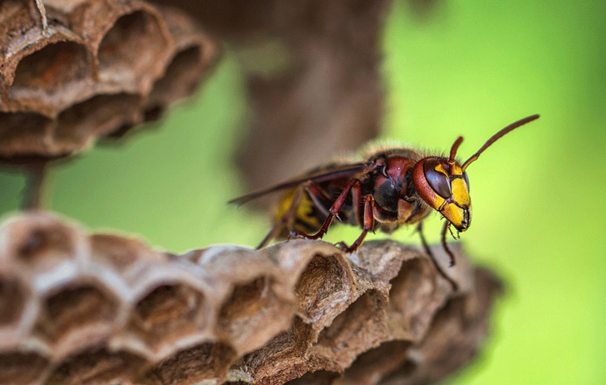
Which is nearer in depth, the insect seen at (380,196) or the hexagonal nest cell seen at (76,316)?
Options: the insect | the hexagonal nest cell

the hexagonal nest cell

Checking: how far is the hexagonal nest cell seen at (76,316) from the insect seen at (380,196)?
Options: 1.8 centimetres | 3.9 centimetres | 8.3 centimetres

3.9 centimetres

